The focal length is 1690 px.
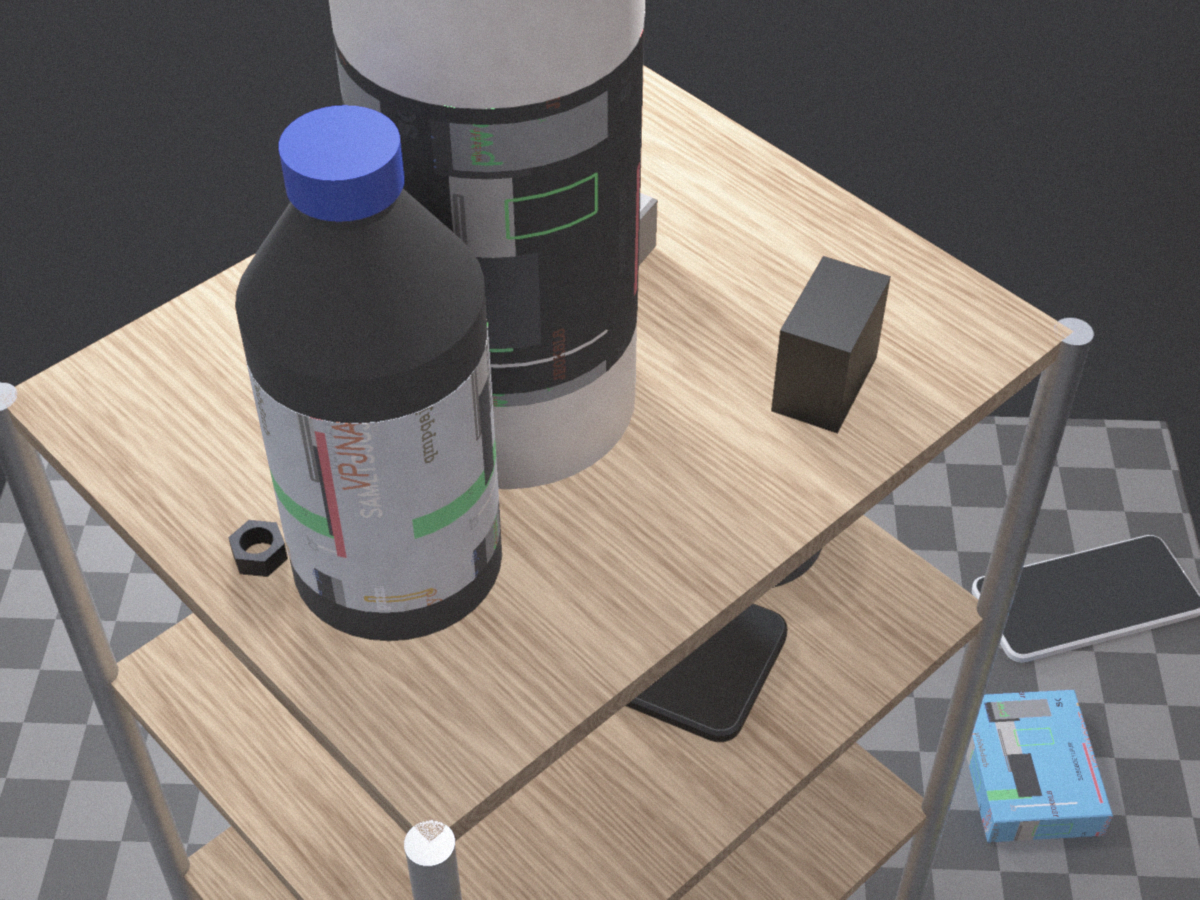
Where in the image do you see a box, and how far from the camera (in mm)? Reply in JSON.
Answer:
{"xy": [1036, 769], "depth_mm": 1058}

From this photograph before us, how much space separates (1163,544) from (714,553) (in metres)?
0.750

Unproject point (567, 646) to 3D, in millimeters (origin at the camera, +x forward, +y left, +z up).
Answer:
(521, 10, -61)

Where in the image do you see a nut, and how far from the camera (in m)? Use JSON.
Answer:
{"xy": [255, 537], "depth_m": 0.545}

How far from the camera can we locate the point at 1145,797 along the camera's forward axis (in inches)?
42.28

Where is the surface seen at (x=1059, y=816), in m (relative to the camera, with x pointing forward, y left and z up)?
(1.036, -0.281, -0.224)

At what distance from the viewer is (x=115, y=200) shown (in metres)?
2.681

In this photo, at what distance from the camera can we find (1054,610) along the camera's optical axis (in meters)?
1.162

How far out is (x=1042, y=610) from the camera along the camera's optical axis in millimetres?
1162

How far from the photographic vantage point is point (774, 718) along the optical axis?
703 millimetres

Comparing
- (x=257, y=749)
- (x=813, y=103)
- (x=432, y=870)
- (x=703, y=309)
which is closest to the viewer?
(x=432, y=870)

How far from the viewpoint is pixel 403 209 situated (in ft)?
1.428

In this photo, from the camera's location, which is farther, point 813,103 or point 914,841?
point 813,103

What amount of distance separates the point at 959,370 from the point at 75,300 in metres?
2.138

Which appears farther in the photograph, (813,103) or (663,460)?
(813,103)

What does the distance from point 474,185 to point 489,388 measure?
0.058 m

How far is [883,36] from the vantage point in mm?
2984

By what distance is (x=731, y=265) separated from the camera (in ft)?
2.095

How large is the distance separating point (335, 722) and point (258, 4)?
2748 mm
